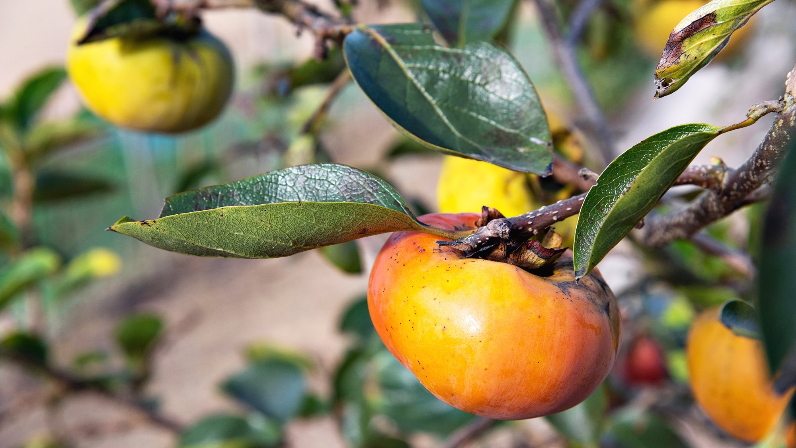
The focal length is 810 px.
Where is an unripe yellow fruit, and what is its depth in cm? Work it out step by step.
Position in the image: (153, 80)
Edge pixels: (68, 72), (231, 86)
Apparent size = sqrt((231 - 68)**2 + (86 - 72)**2) = 164 px
Real size ~ 8.0 cm
Distance from the camera = focal length * real size / apparent size = 810 * 8.0 / 164 = 39.5 cm
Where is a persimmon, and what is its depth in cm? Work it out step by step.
Position in the image: (492, 326)
Edge pixels: (370, 283), (609, 366)
Apparent size = sqrt((609 - 370)**2 + (366 - 283)**2) = 253 px
Real size ~ 7.1 cm
Distance from the camera = focal length * real size / apparent size = 810 * 7.1 / 253 = 22.7 cm
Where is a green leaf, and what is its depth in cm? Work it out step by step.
Position in the image: (278, 214)
Edge pixels: (110, 228), (454, 233)
Apparent size = sqrt((454 - 110)**2 + (233 - 228)**2) = 344 px
Real size ~ 9.7 cm
Distance from the camera = focal length * real size / apparent size = 810 * 9.7 / 344 = 22.8 cm
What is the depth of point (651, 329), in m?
0.725
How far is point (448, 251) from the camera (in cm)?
23.7
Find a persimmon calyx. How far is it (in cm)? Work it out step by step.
Position in the image: (508, 246)
Edge pixels: (437, 241), (562, 253)
Apparent size = sqrt((562 - 437)**2 + (253 - 241)**2) = 126 px
Real size ~ 3.8 cm
Distance from the camera = focal length * real size / apparent size = 810 * 3.8 / 126 = 24.4 cm
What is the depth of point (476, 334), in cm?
22.2
